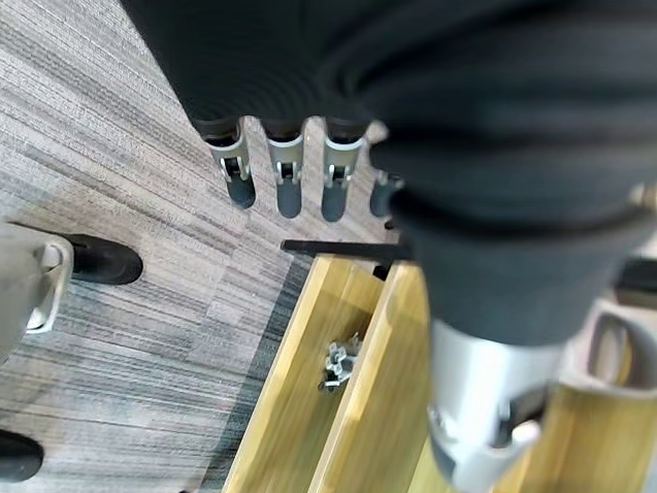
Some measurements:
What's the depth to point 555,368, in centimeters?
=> 6.0 centimeters.
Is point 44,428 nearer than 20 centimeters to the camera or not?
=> No.
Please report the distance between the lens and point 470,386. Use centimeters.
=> 6.2 centimeters.
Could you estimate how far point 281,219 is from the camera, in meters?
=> 0.661 meters.
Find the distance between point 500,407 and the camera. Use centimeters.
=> 6.1 centimeters.
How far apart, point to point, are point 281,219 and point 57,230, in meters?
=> 0.348 meters.
